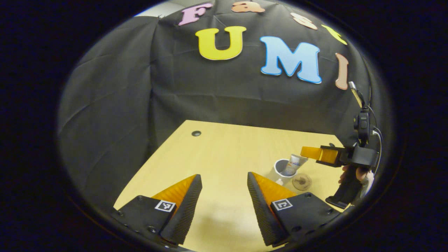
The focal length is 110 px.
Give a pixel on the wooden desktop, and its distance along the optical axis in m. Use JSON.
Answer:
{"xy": [224, 154], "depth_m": 0.522}

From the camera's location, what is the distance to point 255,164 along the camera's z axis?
45.8 cm

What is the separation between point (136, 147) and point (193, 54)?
0.938 metres

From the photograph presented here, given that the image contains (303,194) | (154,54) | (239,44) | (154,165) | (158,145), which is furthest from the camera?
(158,145)

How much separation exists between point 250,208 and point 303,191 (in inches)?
9.13

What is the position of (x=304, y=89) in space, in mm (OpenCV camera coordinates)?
(545, -298, 573)

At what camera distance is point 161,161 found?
448 millimetres

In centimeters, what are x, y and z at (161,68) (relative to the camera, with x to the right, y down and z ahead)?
(-51.3, -55.7, 69.0)

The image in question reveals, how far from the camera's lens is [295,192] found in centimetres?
29.7

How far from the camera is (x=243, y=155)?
516 millimetres

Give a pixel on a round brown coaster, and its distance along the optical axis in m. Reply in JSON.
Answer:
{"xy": [302, 181], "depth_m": 0.337}

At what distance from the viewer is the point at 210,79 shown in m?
0.699

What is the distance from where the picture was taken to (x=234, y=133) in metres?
0.697

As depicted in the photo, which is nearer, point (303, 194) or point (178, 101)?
point (303, 194)

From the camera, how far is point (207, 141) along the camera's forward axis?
2.022ft

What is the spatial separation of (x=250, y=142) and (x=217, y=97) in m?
0.408

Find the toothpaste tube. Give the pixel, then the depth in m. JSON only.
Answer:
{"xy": [295, 164], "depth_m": 0.257}

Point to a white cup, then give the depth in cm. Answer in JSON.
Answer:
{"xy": [279, 168], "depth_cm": 36.5}

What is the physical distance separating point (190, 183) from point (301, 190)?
1.465 feet

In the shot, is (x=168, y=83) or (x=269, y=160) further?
(x=168, y=83)

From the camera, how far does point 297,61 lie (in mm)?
485
